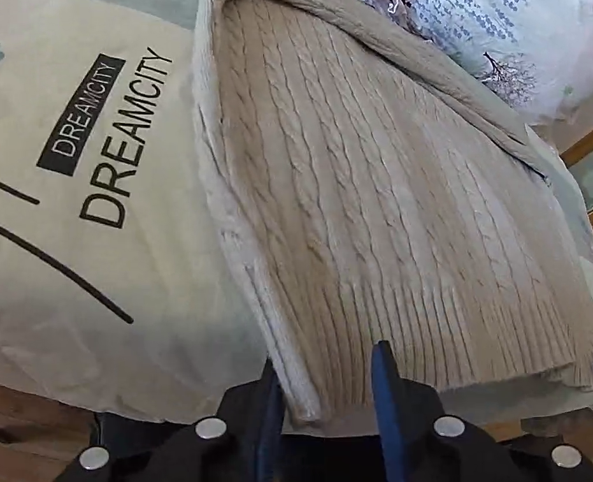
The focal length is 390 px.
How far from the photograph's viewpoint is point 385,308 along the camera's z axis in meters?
0.154

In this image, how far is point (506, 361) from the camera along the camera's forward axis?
0.178 meters

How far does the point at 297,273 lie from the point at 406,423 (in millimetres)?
69

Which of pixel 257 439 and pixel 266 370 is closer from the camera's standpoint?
pixel 257 439

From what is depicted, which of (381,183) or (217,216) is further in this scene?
(381,183)

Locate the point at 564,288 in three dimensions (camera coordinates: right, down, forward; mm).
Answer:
(256, 44, 309)

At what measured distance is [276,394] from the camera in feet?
0.320

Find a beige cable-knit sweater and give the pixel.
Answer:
(373, 187)

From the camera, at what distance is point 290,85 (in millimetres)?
200

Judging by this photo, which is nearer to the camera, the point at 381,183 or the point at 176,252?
the point at 176,252

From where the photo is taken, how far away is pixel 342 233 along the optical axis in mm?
161

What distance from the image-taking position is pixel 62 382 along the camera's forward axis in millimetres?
100

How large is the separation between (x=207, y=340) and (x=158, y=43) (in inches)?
5.85

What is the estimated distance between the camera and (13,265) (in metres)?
0.090

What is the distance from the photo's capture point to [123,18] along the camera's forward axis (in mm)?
168

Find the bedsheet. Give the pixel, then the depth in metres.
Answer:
[16, 149], 0.104 metres

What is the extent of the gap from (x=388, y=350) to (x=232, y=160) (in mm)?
87

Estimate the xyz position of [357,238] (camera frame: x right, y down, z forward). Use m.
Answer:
(0.026, -0.001, 0.166)

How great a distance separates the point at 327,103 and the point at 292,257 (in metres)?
0.111
